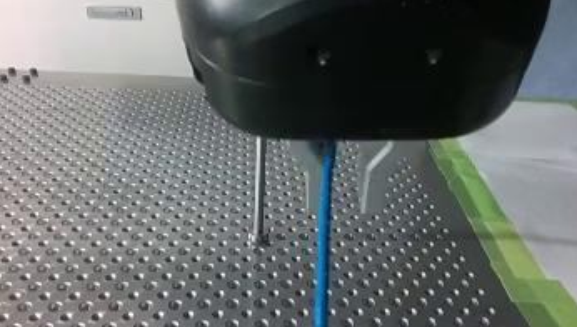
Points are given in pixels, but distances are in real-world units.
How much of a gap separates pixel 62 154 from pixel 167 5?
0.713 meters

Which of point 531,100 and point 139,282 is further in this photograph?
point 531,100

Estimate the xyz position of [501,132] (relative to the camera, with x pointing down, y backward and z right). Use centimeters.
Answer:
(-4.1, -67.5, 28.5)

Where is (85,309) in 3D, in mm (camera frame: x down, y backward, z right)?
(102, -355, -141)

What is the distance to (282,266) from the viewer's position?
1.324ft

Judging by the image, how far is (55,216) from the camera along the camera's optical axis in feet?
1.458

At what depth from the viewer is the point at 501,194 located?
1.728ft

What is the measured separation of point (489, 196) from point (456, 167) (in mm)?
62

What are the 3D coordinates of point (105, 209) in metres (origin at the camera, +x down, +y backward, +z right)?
(0.041, -0.455, -0.162)

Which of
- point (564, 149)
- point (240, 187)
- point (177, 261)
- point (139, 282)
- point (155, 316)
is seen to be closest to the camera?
point (155, 316)

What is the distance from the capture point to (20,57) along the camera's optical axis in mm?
1196

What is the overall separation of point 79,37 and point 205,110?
0.670m

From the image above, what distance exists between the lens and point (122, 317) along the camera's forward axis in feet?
1.134

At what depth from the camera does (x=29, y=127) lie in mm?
588

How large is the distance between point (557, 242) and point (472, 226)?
77 mm

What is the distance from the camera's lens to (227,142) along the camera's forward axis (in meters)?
0.587

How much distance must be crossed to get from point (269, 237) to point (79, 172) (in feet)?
0.693

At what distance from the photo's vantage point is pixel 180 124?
62.5cm

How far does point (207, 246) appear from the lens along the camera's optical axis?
41.7 centimetres

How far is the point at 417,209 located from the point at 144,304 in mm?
267

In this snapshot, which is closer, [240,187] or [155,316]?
[155,316]

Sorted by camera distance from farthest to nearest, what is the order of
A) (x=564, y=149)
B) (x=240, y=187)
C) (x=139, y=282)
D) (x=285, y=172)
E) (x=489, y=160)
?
1. (x=564, y=149)
2. (x=489, y=160)
3. (x=285, y=172)
4. (x=240, y=187)
5. (x=139, y=282)

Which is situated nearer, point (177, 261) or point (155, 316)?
point (155, 316)
